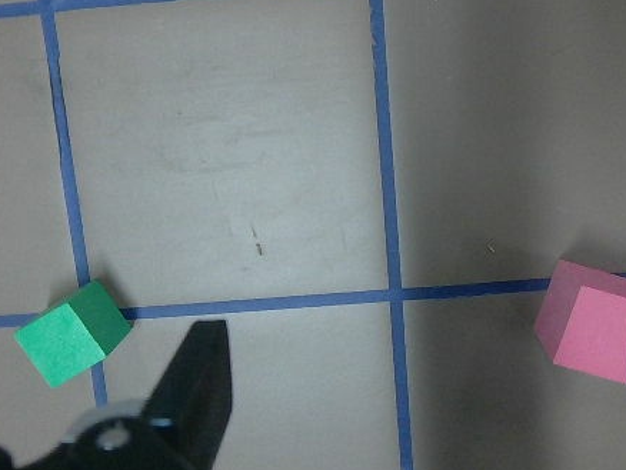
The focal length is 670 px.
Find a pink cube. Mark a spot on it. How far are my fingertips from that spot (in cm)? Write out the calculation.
Where the fingertips would meet: at (429, 330), depth ≈ 15.9 cm
Pink cube: at (598, 320), depth ≈ 45.2 cm
Ahead = object depth − fingertip depth = 45.2 − 15.9 = 29.3 cm
Right of the fingertips ≈ 13.5 cm
Down from the fingertips ≈ 6.5 cm
Straight-line distance = √(ahead² + right² + down²) = √(29.3² + 13.5² + 6.5²) = 32.9 cm
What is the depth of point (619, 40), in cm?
48.2
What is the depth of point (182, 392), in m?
0.113
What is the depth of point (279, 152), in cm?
49.7
